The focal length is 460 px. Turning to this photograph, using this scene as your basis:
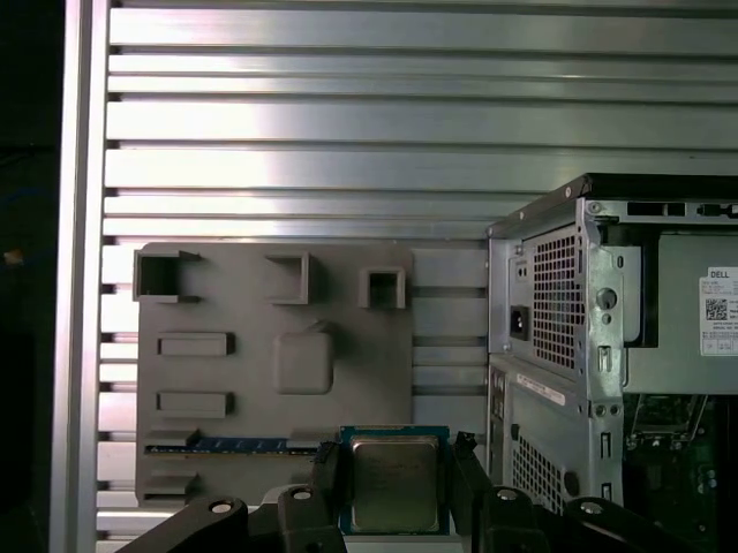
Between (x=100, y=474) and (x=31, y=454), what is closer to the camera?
(x=100, y=474)

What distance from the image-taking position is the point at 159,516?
0.355m

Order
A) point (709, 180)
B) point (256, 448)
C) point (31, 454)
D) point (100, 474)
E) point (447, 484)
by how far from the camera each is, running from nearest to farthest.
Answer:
point (447, 484)
point (709, 180)
point (256, 448)
point (100, 474)
point (31, 454)

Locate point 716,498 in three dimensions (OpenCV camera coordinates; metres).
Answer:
(0.272, 0.168, 0.352)

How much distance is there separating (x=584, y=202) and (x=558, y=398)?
9.8 cm

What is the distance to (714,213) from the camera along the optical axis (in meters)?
0.207

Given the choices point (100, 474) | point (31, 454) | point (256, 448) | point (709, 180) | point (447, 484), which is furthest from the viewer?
point (31, 454)

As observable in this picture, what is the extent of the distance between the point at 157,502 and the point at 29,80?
4.491 ft

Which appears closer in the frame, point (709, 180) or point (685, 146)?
point (709, 180)

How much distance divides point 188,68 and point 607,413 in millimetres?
392

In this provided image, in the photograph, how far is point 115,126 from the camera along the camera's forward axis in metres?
0.378

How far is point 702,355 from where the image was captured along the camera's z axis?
215mm

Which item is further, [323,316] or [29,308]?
[29,308]

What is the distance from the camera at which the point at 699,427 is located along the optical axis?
0.355 m

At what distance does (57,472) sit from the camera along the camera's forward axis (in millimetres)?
369

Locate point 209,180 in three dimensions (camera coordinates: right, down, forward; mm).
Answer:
(-131, -85, 377)

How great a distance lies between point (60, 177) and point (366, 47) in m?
0.276

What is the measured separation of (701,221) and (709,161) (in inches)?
9.05

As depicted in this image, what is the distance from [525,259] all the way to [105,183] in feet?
1.119

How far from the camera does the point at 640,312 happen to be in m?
0.204

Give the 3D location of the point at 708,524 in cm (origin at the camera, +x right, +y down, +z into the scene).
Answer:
(26.6, 18.9, 35.3)

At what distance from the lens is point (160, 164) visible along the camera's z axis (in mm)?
377

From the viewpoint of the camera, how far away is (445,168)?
377 millimetres
